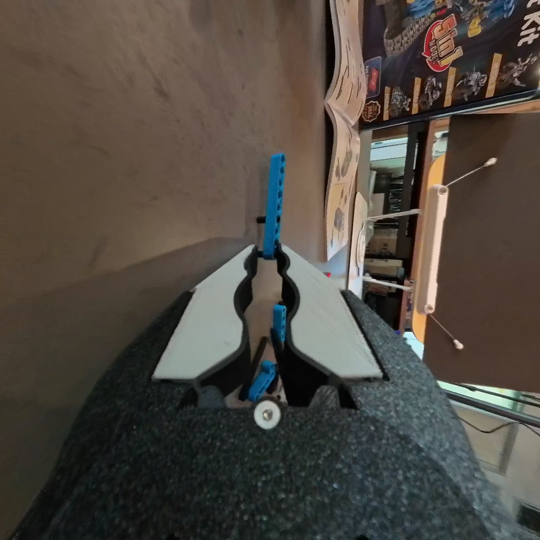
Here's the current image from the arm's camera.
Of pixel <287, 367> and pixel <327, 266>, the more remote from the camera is pixel <327, 266>.
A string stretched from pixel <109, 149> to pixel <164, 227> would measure 0.032 meters.
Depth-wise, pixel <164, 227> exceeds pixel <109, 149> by 0.021 meters.
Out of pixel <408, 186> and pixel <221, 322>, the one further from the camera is pixel <408, 186>.
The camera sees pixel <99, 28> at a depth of 0.072 meters.
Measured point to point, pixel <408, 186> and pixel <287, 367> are 1.690 meters apart.
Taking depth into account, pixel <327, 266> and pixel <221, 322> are 0.263 meters apart.
